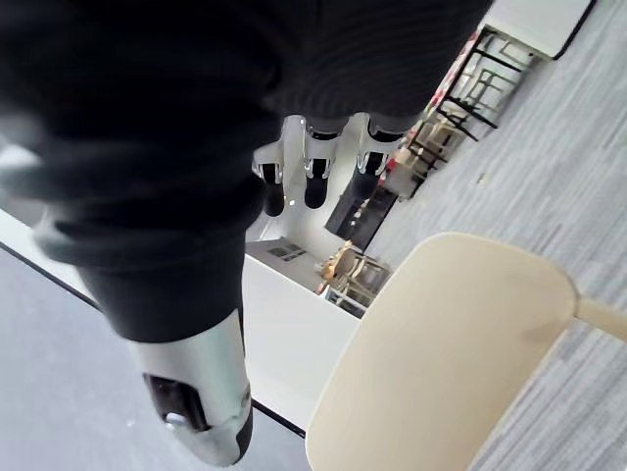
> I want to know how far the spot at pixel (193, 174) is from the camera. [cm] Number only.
5.0
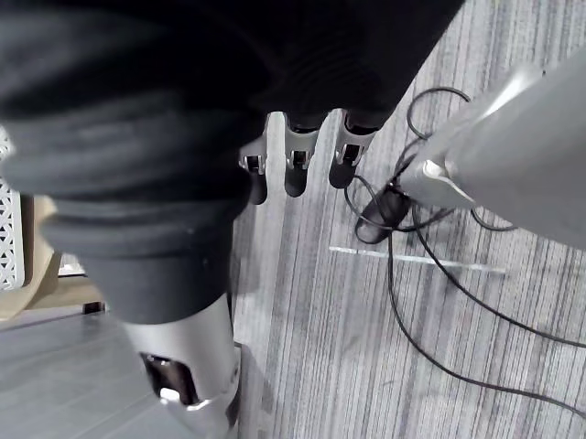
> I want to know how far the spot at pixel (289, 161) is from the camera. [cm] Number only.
15.9
